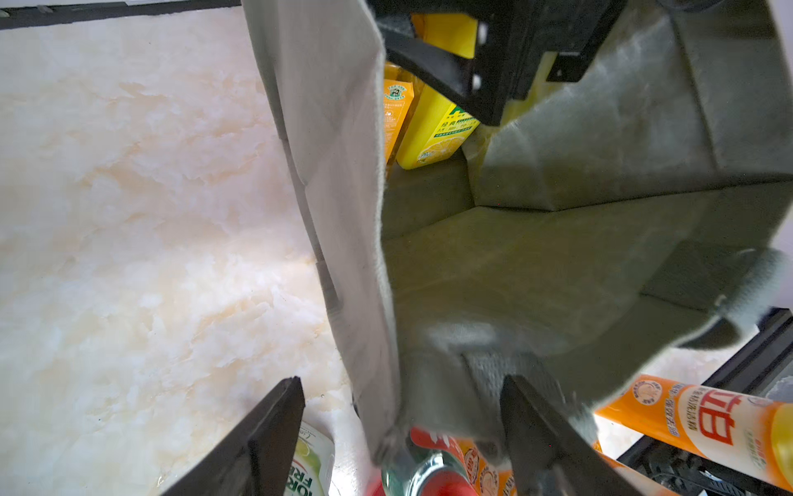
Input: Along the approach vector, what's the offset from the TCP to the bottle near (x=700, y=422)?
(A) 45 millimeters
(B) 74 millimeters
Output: (B) 74 millimeters
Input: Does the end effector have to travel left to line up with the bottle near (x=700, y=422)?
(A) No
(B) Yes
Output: (A) No
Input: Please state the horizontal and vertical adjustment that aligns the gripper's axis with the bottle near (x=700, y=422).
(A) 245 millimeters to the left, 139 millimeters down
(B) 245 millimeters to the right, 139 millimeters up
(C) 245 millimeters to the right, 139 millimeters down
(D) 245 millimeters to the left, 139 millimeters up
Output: (C) 245 millimeters to the right, 139 millimeters down
